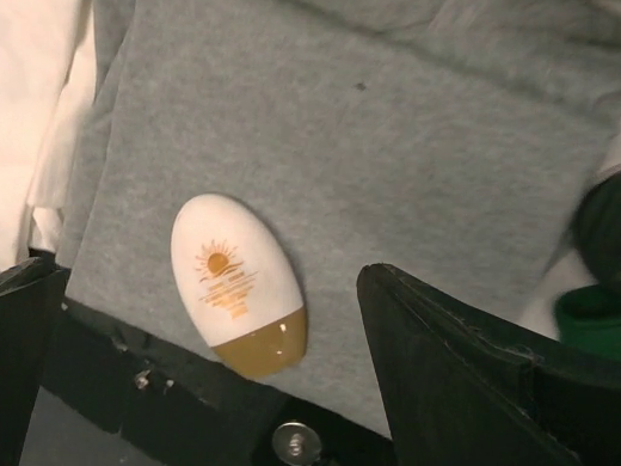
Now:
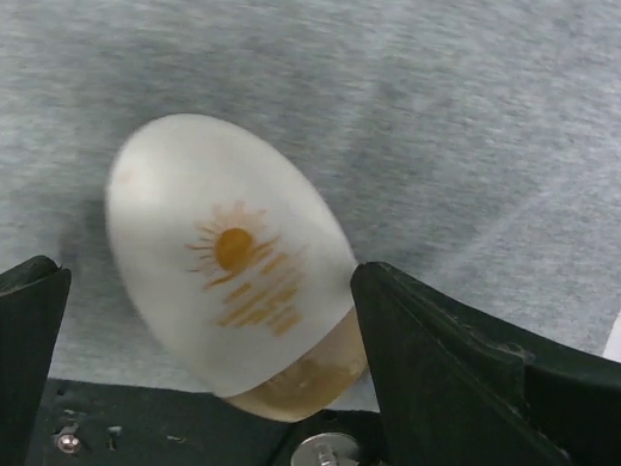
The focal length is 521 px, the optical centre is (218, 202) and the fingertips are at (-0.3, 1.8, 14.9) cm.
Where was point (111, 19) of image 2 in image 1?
[192, 144]
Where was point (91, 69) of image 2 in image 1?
[181, 165]
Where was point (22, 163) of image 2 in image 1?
[146, 205]
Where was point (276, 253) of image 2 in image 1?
[238, 271]
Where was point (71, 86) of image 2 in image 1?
[172, 172]
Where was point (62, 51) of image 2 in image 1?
[170, 155]
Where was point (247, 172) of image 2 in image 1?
[233, 226]
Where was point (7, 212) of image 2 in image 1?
[135, 228]
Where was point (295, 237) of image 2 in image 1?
[252, 265]
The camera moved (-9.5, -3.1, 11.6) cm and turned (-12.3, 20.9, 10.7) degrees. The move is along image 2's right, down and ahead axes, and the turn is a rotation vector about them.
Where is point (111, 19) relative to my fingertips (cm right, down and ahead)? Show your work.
Match in image 1: (192, 144)
Lens distortion: small
With the camera's turn undone = (192, 144) rotated by (12.3, -20.9, -10.7) degrees = (-42, 40)
Shift in x = -42 - 111 = -153 px
Pixels from centre = -42 - 218 = -260 px
Depth = (focal length × move right - pixels from centre × move ahead) / shift = (521 × (-9.5) - (-260) × 11.6) / (-153) = (-4949.5 - (-3016)) / (-153) = -1933.5 / (-153) = 12.6 cm
Right of the camera = (x - centre x) × depth / focal length = (111 - 218) × 12.6 / 521 = -2.6 cm
Down from the camera = (y - centre y) × depth / focal length = (19 - 202) × 12.6 / 521 = -4.4 cm
From the fingertips = (right, down, depth) - fingertips = (-2.6, -4.4, 12.6) - (-0.3, 1.8, 14.9) = (-2.3, -6.2, -2.3) cm
Would closing now pinch that exact spot? no
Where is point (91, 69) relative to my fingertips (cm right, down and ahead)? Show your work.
Match in image 1: (181, 165)
Lens distortion: small
With the camera's turn undone = (181, 165) rotated by (12.3, -20.9, -10.7) degrees = (-49, 67)
Shift in x = -49 - 91 = -140 px
Pixels from centre = -49 - 218 = -267 px
Depth = (focal length × move right - pixels from centre × move ahead) / shift = (521 × (-9.5) - (-267) × 11.6) / (-140) = (-4949.5 - (-3097.2)) / (-140) = -1852.3 / (-140) = 13.2 cm
Right of the camera = (x - centre x) × depth / focal length = (91 - 218) × 13.2 / 521 = -3.2 cm
Down from the camera = (y - centre y) × depth / focal length = (69 - 202) × 13.2 / 521 = -3.4 cm
From the fingertips = (right, down, depth) - fingertips = (-3.2, -3.4, 13.2) - (-0.3, 1.8, 14.9) = (-2.9, -5.2, -1.7) cm
Would closing now pinch that exact spot? no
